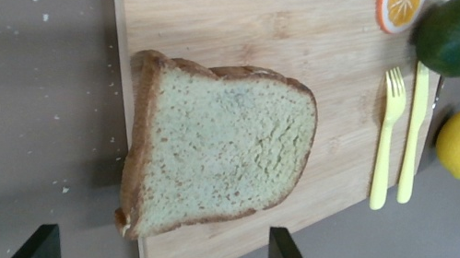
Laterally, the board at pixel (281, 4) lies away from the gripper tips by 0.071 m right.
To line up with the yellow fork at pixel (384, 138), the gripper must shift right.
To bring the jaws onto the yellow fork at pixel (384, 138) vertically in the wrist view, the gripper should travel 0.008 m up.
In the tool frame, the up-or-down offset from the tool line to the board at pixel (281, 4) is 0.118 m up.
Looking through the camera, the board at pixel (281, 4) is about 0.236 m away.
